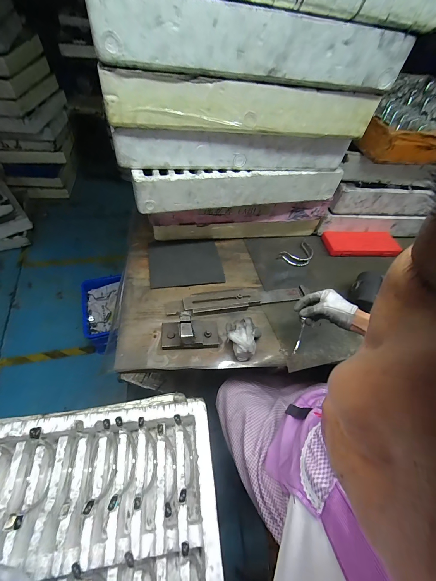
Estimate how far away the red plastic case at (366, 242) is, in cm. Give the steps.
Opposite edges: (324, 245), (400, 245)
Physical size ~ 26.1 cm
Size in pixels = 400 - 324 = 76 px
Focal length ~ 260 px
Depth = focal length * physical size / size in pixels = 260 * 26.1 / 76 = 89.3 cm
